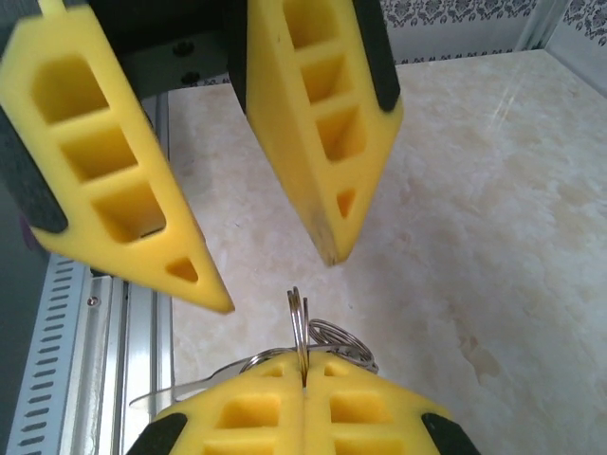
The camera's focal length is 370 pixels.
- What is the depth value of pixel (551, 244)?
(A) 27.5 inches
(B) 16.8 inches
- B
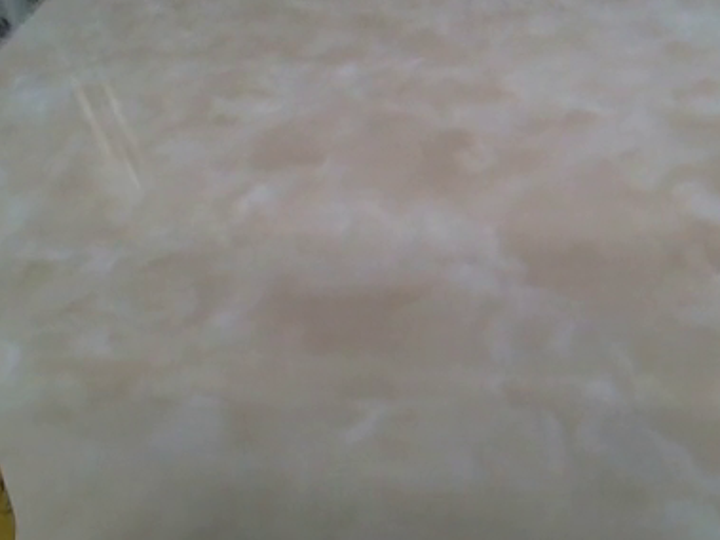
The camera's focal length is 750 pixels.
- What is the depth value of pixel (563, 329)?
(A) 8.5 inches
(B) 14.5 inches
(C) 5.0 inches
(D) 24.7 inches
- A
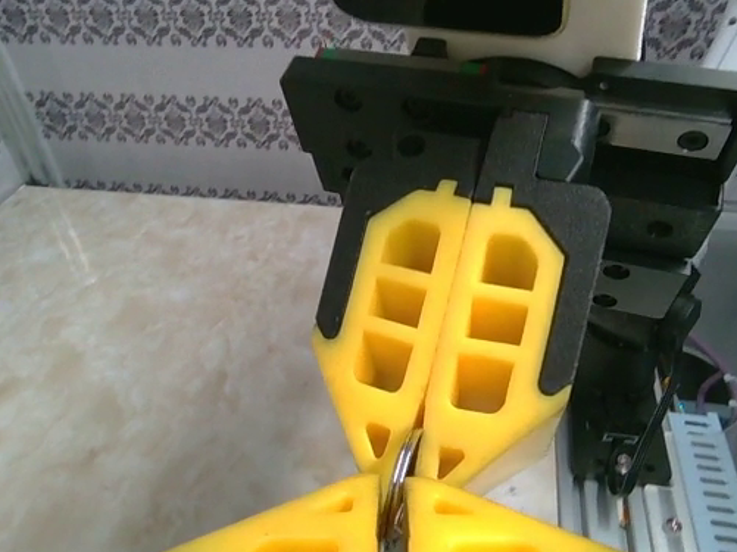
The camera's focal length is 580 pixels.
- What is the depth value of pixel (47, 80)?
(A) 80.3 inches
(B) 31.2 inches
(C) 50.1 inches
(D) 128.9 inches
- B
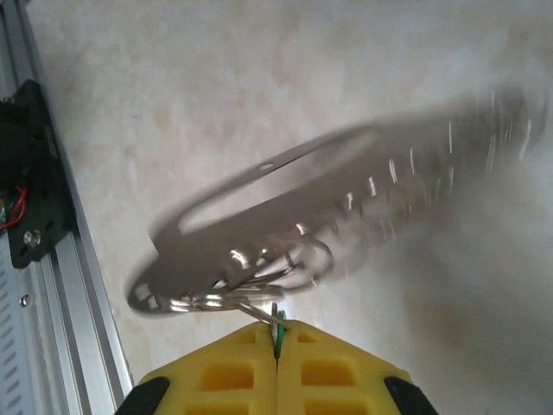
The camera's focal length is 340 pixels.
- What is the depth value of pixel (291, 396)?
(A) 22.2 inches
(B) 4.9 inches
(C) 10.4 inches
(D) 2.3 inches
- D
